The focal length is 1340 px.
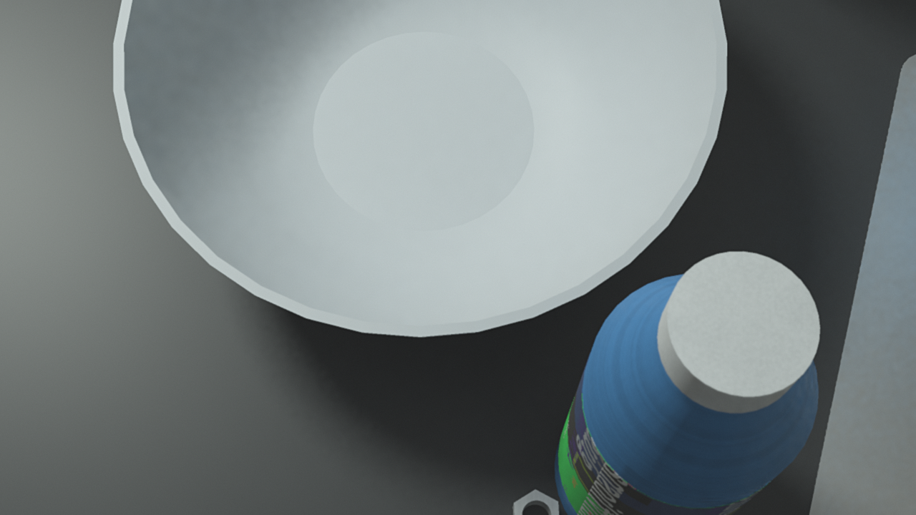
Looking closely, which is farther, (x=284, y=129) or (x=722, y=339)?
(x=284, y=129)

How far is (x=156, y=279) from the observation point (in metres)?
0.416

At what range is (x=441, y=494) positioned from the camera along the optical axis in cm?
39.3

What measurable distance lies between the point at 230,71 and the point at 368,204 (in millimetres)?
60

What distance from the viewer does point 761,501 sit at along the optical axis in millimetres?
394

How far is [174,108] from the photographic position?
1.310 ft

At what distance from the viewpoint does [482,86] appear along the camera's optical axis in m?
0.437

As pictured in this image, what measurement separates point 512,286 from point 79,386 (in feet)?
0.441

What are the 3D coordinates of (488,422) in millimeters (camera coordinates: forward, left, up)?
(401, -9, -50)

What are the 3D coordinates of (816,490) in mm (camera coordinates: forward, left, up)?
(394, -106, -69)

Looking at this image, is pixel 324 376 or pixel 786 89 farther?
pixel 786 89

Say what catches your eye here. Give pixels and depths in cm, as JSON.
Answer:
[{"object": "bottle", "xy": [693, 393], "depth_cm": 26.6}]

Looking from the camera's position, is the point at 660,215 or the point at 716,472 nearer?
the point at 716,472

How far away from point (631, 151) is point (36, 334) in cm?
19.1

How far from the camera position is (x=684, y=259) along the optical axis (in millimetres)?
420

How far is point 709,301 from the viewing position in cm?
26.4

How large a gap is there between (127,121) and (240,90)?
0.195 feet

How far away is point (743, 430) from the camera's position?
0.278 metres
